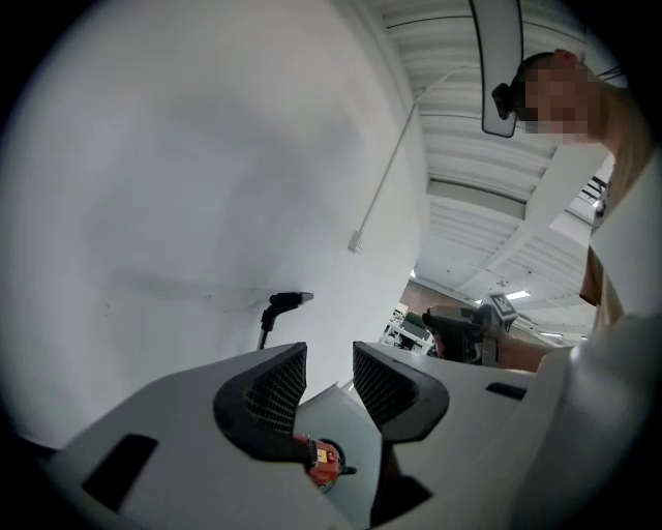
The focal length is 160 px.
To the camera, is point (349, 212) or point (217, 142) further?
point (349, 212)

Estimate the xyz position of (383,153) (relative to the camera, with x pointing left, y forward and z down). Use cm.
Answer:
(-27.1, 69.9, -59.7)

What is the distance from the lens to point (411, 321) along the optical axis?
12.868ft

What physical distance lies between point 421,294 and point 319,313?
22.609ft

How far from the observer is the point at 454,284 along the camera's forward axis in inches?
188.19

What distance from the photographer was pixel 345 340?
1180mm

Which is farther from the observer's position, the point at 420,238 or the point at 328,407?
the point at 420,238

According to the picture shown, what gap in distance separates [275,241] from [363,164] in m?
0.52

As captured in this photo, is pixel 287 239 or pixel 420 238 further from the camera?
pixel 420 238

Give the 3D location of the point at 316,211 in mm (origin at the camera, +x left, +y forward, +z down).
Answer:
(55, 524, -191)

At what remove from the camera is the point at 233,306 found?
410mm

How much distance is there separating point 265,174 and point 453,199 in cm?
195.6

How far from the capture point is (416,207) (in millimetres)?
1427

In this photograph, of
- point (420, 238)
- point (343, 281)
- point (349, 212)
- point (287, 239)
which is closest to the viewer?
point (287, 239)

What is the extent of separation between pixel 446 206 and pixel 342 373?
2557 mm

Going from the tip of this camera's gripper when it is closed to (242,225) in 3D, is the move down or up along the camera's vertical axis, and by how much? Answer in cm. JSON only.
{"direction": "up", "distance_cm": 15.9}

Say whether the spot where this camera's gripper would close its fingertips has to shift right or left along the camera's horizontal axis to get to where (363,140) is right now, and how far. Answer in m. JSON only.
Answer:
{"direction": "right", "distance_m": 0.129}

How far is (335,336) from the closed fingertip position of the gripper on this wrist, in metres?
1.00

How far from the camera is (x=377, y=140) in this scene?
623 millimetres

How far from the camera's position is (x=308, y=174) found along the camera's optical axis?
44.5 centimetres

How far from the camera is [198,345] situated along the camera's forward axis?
1.134ft

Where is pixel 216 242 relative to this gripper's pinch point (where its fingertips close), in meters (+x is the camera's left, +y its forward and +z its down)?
(0.285, 0.215, -0.111)

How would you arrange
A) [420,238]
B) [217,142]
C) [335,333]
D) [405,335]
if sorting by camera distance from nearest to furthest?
[217,142]
[335,333]
[420,238]
[405,335]

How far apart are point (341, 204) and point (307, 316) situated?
1.679ft

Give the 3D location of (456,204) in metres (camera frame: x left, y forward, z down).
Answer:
(-1.464, 1.477, -0.730)

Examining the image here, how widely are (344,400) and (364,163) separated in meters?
2.02

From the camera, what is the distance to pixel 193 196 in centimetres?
25.1
